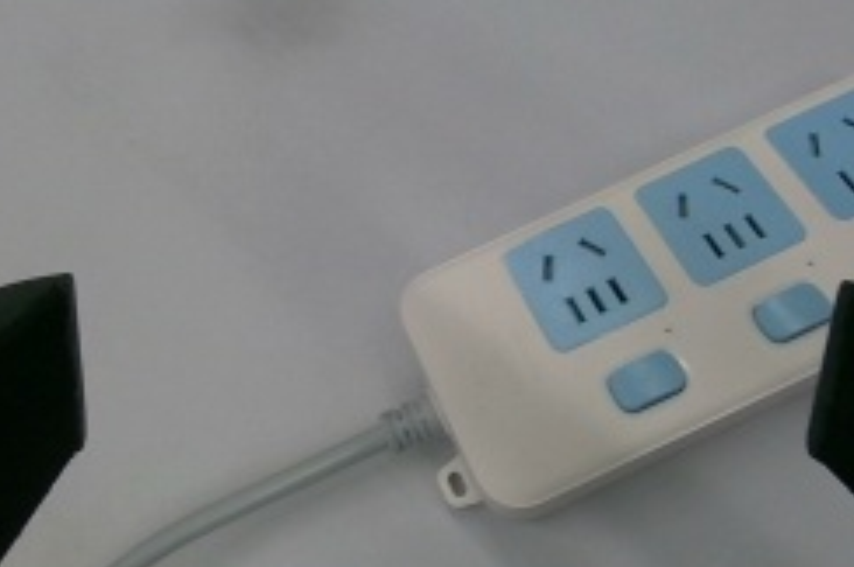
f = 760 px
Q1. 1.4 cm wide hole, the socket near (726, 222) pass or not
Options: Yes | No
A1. No

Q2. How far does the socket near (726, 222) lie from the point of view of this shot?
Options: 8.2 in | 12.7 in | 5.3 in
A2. 8.2 in

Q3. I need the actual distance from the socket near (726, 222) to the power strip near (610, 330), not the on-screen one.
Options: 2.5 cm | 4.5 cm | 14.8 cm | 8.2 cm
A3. 4.5 cm

